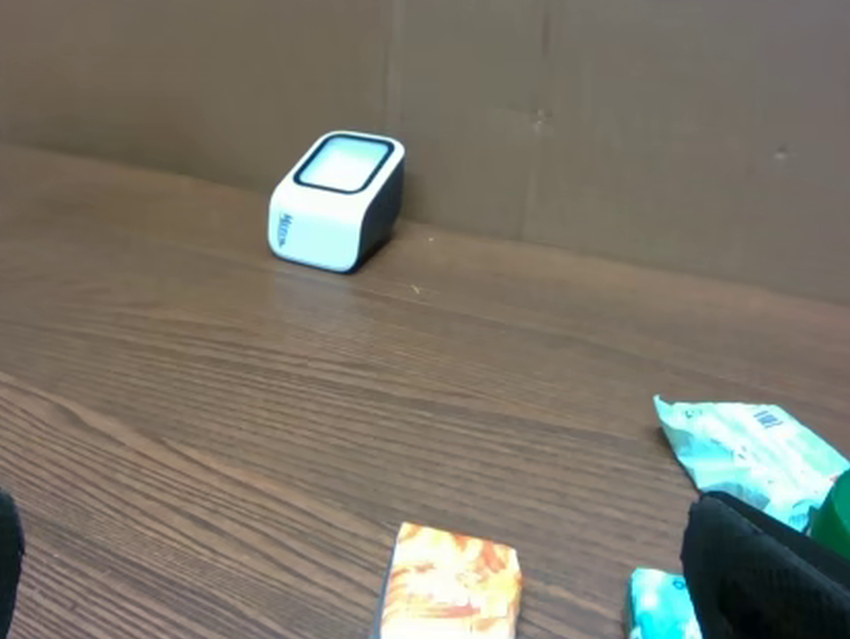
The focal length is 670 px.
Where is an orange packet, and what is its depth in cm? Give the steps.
Position in the image: (452, 576)
Endpoints: (387, 585), (515, 614)
Apparent size = sqrt((515 - 387)^2 + (614 - 585)^2) = 131 px
True size ≈ 5.0 cm
Depth = focal length * true size / apparent size = 670 * 5.0 / 131 = 25.6 cm
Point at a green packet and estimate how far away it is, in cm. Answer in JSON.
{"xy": [649, 621], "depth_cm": 25.6}
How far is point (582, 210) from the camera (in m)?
0.601
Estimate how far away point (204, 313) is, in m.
0.505
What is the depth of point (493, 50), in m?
0.581
